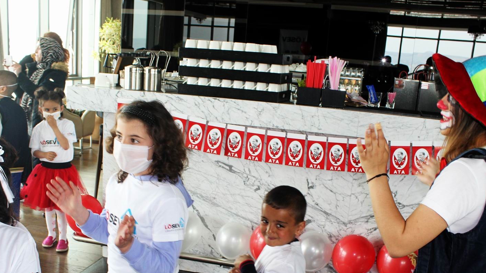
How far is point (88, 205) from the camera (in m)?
3.490
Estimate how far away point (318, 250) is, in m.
3.238
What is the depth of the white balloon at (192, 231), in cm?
348.6
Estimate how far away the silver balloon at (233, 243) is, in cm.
341.6
